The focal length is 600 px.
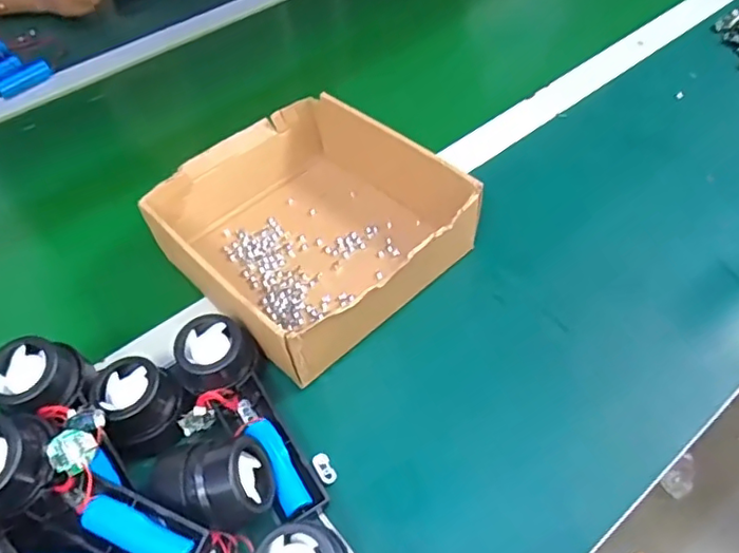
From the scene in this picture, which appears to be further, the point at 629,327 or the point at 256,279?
the point at 256,279

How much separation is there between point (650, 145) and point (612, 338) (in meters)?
0.241

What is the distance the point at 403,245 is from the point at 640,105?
318 millimetres

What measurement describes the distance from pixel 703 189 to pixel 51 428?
0.562 metres

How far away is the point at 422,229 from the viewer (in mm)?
543

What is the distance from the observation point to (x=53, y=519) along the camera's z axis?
34.4 cm

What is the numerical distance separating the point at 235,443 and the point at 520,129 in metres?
0.437

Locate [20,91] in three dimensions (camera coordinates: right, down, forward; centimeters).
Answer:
(-41.9, -22.2, 72.2)

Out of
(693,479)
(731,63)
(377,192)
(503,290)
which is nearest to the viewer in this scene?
(503,290)

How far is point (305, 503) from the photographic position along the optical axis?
388 millimetres

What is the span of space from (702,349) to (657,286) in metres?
0.062

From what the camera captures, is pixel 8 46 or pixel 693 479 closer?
pixel 8 46

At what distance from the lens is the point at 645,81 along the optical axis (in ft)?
2.146

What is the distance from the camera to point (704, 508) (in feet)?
3.361

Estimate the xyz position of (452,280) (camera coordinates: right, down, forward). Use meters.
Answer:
(0.072, 0.003, 0.524)

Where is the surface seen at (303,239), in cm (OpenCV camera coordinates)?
(-6.0, -3.4, 54.6)

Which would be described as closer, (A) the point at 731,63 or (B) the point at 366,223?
(B) the point at 366,223

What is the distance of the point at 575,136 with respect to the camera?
2.063ft

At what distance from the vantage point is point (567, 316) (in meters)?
0.485

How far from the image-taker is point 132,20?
86.9 cm

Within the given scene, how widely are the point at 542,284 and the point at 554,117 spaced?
229 millimetres

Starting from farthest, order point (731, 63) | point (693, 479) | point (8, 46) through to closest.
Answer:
point (693, 479) → point (8, 46) → point (731, 63)

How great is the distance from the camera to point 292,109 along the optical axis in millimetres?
580
